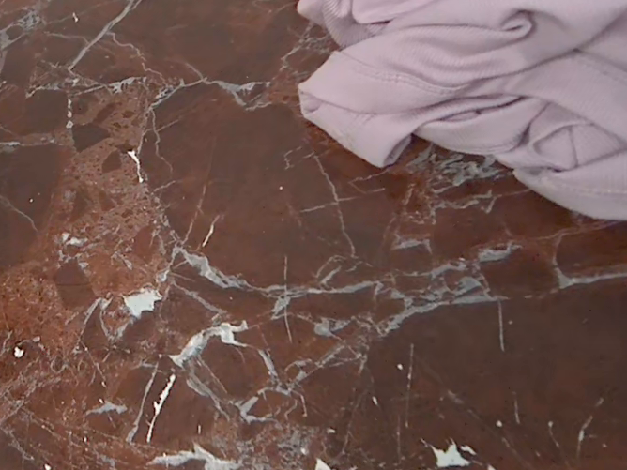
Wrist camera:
- delta depth pixel (x=56, y=82) vs pixel (x=480, y=162)? Answer in cm. A rough figure will do. Digits only.
= 8
- Depth of pixel (x=315, y=235) from the viewer? Answer in cm. A rough figure will do. Digits only.
= 36
- Please give distance of pixel (x=172, y=299) from pixel (x=315, y=235). Answer in cm. A rough figure will do. Digits only.
= 8
- Distance of pixel (x=172, y=299) from the lens? Answer in cm. A rough figure will do. Digits only.
= 35
- how far is pixel (x=600, y=144) from pixel (x=56, y=82) in real life
Answer in cm. A rough figure will do. Digits only.
= 34
